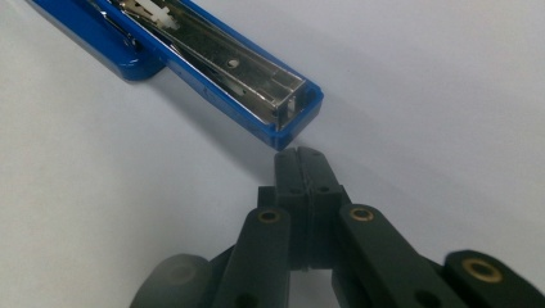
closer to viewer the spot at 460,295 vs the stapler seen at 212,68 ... spot at 460,295
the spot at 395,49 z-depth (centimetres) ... 15
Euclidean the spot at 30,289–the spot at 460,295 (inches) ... 5
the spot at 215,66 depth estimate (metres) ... 0.10
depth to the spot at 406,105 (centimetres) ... 13
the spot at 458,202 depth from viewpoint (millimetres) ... 114
